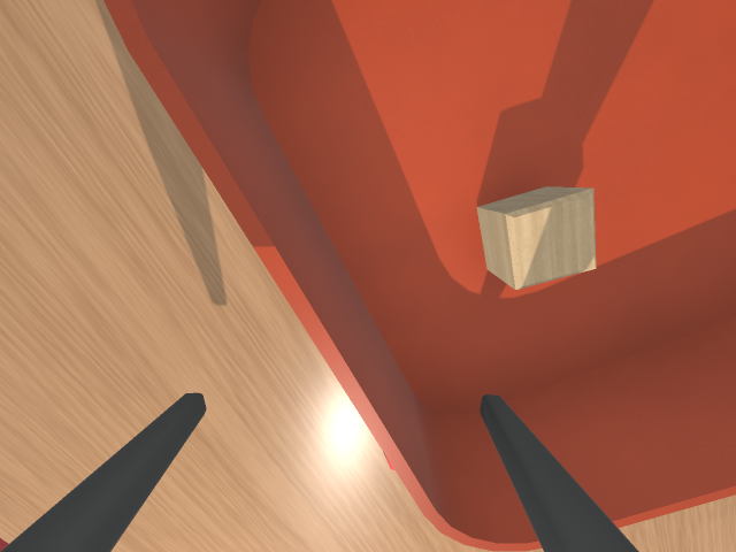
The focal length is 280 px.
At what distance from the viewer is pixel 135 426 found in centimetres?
14.3

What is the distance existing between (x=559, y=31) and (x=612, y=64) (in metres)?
0.02

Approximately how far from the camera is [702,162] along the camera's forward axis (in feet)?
0.33

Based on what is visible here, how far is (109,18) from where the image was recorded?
0.09 meters

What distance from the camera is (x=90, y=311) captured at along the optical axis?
12.1cm

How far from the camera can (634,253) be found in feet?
0.36

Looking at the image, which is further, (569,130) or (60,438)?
(60,438)

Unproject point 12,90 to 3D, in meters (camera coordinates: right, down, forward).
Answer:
(-0.122, -0.064, 0.094)

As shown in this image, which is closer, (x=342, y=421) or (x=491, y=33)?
(x=491, y=33)

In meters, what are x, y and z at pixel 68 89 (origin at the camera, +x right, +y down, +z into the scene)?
(-0.103, -0.064, 0.094)

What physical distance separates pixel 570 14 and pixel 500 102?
30 mm

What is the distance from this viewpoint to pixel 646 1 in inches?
3.35

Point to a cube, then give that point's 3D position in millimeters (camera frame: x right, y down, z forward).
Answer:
(539, 235), at (52, -12, 83)

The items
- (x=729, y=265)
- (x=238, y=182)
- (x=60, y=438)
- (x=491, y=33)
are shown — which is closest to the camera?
(x=238, y=182)

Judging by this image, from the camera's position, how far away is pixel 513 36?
0.288 feet

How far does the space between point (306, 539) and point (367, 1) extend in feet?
0.88

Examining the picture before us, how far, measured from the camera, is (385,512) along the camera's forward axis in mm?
166

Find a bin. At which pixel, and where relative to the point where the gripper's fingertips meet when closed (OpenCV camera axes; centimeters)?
(408, 235), offset (2.6, -6.4, 0.4)
